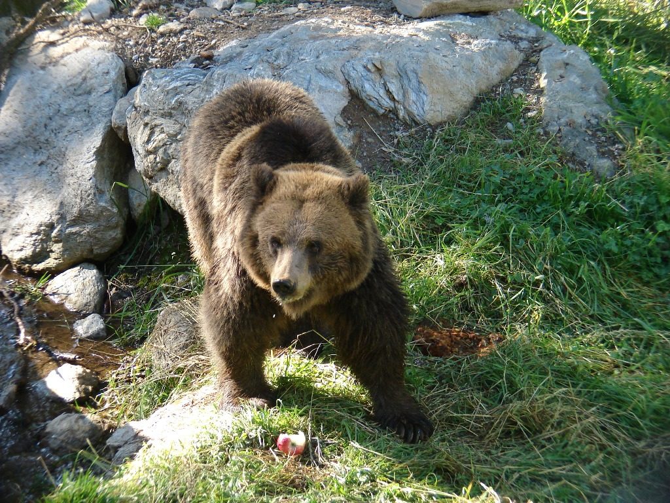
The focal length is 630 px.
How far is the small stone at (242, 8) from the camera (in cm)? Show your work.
Opposite edges: (231, 7), (255, 7)
True size ≈ 29.3 cm
Apparent size = 255 - 231 = 24 px
Depth = focal length * true size / apparent size = 630 * 29.3 / 24 = 769.1 cm
